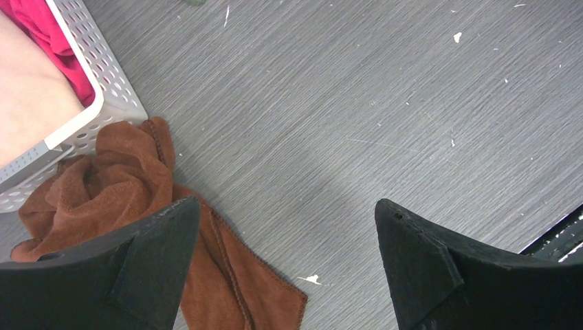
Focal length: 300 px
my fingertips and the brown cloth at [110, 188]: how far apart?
approx. 7.1 in
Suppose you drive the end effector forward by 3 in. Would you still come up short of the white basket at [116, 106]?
yes
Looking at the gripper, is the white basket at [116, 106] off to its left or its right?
left
